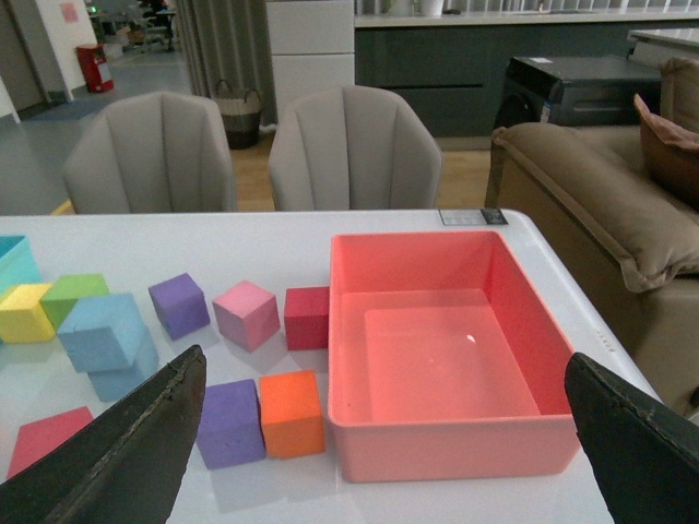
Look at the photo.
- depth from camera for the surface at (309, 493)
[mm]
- 423 millimetres
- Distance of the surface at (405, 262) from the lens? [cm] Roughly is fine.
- 66 centimetres
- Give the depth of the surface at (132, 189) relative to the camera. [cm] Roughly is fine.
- 120 centimetres
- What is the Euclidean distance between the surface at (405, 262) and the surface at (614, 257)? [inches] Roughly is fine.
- 25 inches
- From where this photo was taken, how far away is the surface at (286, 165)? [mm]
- 1010 millimetres
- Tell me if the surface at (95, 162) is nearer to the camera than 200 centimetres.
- yes
